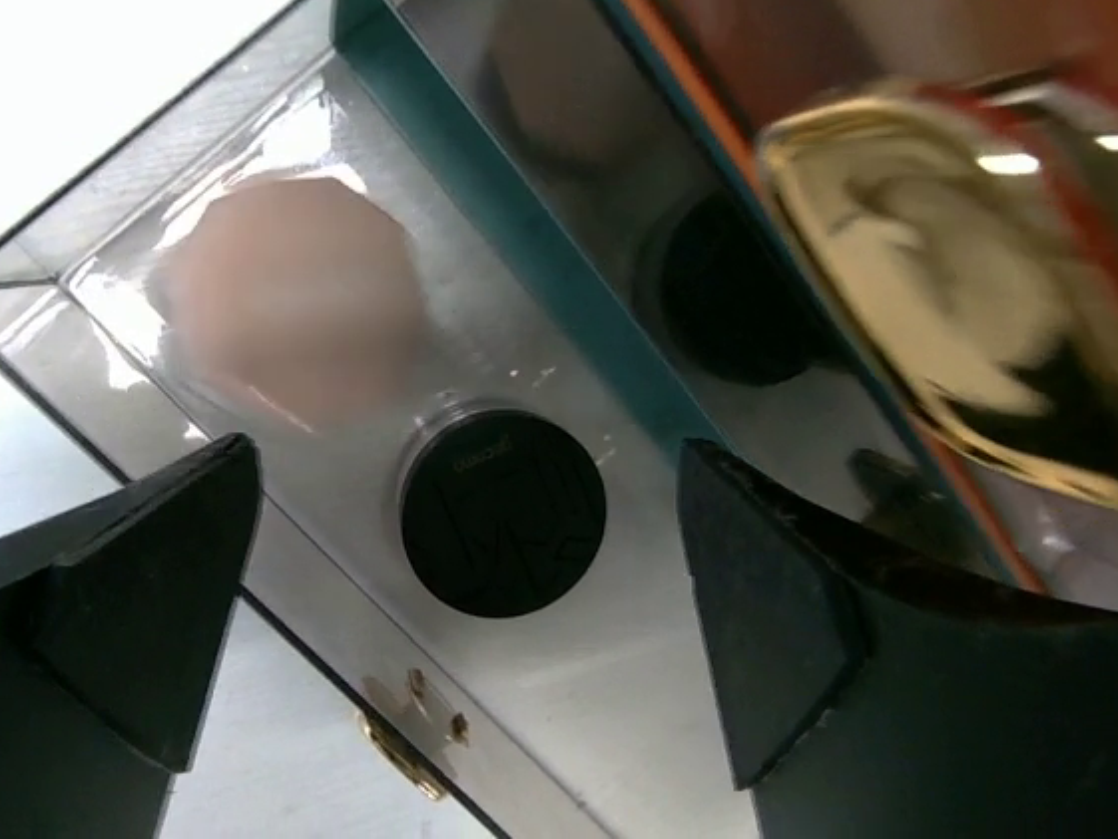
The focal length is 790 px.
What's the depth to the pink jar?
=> 24.0 centimetres.
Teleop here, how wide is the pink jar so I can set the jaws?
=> 7.7 centimetres.
